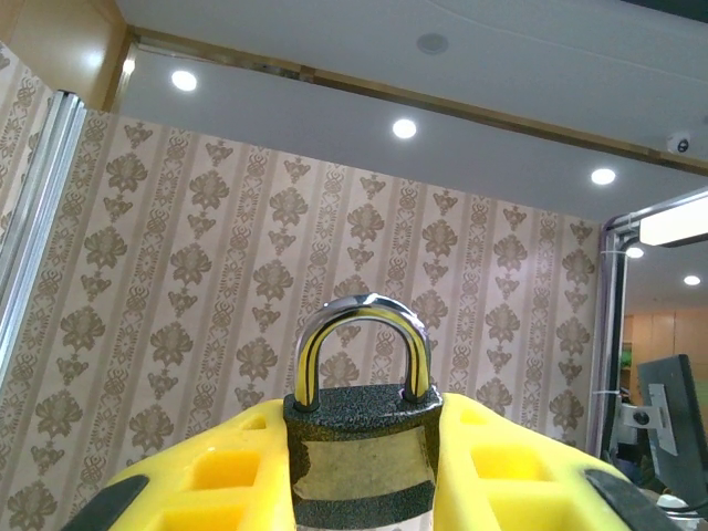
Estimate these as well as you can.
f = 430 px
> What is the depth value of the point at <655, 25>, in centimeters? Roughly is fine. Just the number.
170
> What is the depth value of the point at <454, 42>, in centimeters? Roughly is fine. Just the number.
195
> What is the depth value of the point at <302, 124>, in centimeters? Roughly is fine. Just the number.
234
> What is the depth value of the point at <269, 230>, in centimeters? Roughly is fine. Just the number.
76
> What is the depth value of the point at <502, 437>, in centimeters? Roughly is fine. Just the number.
7
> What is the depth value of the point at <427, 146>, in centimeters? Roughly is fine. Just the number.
242
